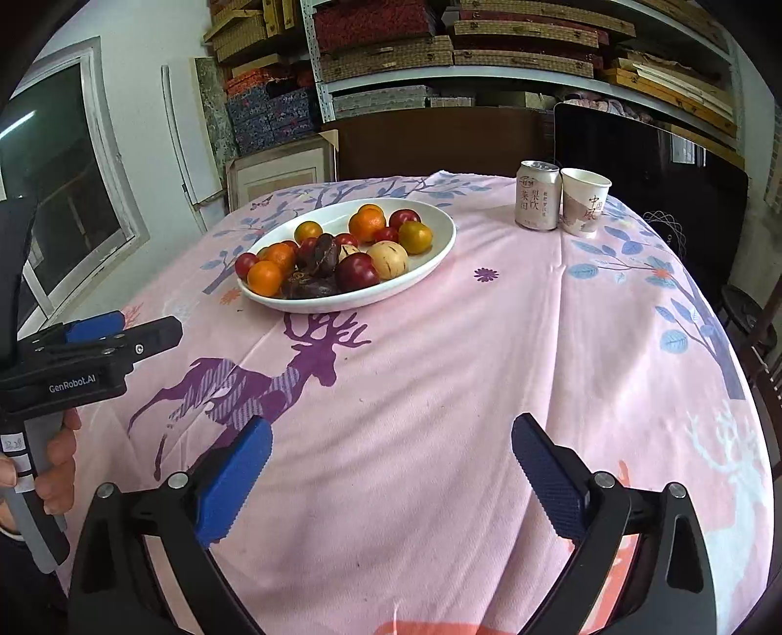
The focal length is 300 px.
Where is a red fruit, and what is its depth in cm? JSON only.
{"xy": [400, 217], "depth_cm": 34.0}
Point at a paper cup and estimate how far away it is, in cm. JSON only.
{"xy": [585, 190], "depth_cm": 28.9}
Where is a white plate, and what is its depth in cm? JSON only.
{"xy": [332, 217], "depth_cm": 41.9}
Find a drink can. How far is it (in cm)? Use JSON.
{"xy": [538, 181], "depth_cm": 31.7}
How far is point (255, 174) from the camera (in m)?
1.198
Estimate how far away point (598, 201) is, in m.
0.292
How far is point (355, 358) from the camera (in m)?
0.238
